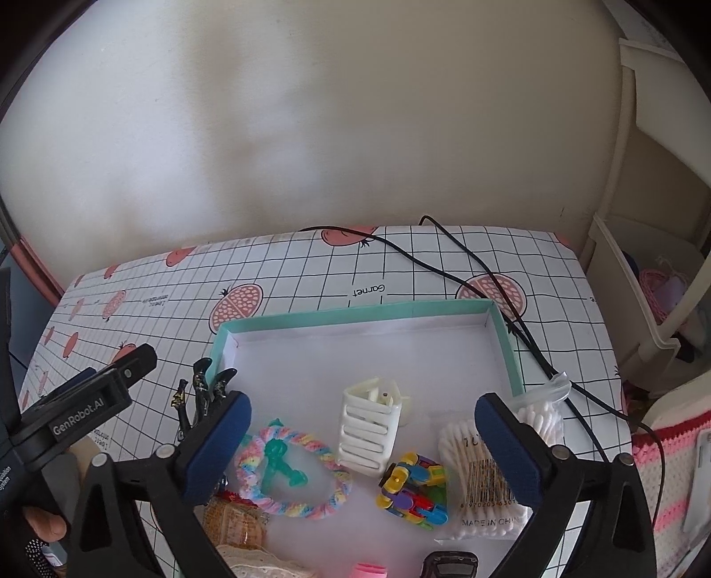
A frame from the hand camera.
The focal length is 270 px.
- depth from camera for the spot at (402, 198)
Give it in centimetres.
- About 34 centimetres.
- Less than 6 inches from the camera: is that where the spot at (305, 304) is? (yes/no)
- No.
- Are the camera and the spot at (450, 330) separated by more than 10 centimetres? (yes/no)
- Yes.
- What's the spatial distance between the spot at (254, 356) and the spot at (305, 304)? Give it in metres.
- About 0.07 metres.
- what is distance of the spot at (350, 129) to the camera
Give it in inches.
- About 11 inches.
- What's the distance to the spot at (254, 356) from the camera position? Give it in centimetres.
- About 22 centimetres.
